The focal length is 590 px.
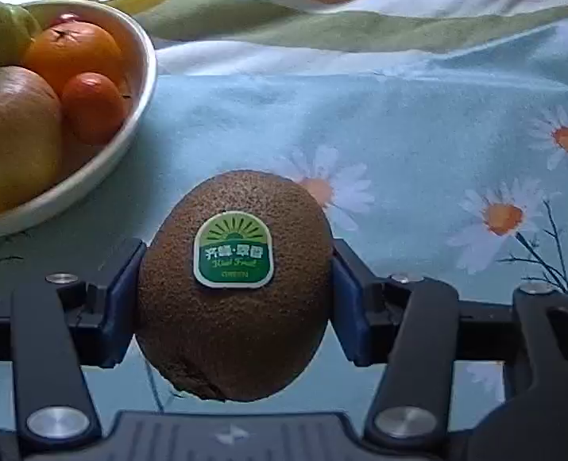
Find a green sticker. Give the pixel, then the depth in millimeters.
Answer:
(232,251), 122 millimeters

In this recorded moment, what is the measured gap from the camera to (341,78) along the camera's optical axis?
360mm

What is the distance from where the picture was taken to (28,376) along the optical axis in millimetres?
70

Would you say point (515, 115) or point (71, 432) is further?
point (515, 115)

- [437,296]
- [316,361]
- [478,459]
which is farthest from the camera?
[316,361]

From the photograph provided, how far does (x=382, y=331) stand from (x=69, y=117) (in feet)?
0.771

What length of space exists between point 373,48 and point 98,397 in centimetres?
52.8

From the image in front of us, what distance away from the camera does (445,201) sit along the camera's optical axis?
0.299 metres

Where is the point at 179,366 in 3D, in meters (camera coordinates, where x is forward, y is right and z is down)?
(0.123, -0.021, 0.029)

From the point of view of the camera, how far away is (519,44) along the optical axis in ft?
1.218

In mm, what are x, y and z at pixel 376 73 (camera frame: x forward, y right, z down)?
(366, 60, -99)

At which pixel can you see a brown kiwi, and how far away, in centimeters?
[234, 322], 11.7 centimeters

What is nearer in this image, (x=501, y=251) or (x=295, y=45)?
(x=501, y=251)

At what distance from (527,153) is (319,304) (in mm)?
236

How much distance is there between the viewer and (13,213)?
26.0 cm

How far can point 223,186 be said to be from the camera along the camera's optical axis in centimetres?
13.5

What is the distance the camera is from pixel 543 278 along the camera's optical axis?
268 millimetres

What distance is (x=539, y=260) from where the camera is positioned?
0.274m

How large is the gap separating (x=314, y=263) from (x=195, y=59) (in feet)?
1.890
